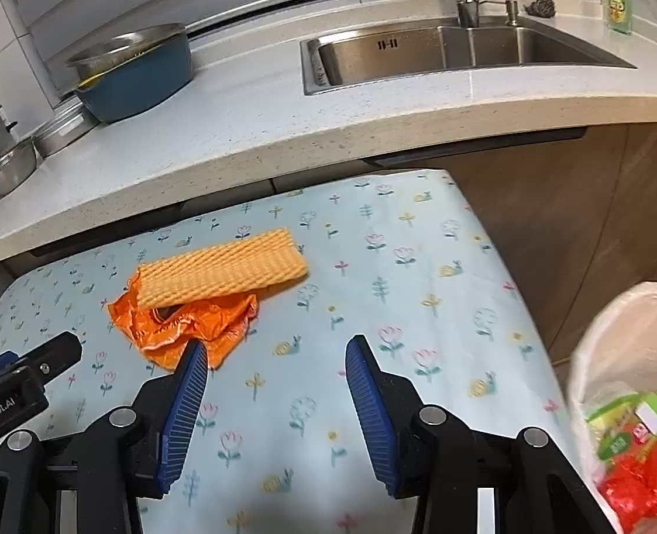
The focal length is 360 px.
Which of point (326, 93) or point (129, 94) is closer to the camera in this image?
point (326, 93)

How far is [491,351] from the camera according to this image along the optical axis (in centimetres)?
21.6

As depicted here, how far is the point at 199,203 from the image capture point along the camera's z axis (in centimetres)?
40.1

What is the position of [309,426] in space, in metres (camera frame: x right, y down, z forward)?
(-0.010, 0.098, 0.208)

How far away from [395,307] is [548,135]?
0.957 ft

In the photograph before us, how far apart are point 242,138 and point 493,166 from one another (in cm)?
29.3

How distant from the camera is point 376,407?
3.53 inches

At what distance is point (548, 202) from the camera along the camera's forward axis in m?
0.435

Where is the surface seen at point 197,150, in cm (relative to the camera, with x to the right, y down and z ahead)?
(-14.5, -13.2, 37.5)

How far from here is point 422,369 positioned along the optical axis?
0.722 ft

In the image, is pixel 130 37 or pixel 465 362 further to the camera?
pixel 130 37

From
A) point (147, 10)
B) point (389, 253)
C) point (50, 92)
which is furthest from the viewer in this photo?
point (50, 92)

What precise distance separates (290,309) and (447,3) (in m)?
0.855

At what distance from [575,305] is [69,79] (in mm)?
1404

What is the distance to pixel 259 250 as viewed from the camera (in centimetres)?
29.8

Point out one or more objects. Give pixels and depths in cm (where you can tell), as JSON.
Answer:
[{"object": "sink", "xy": [461, 50], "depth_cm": 67.7}, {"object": "white-lined trash bin", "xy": [654, 427]}]

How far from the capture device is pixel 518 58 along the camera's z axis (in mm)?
656

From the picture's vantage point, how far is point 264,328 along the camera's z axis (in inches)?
10.60
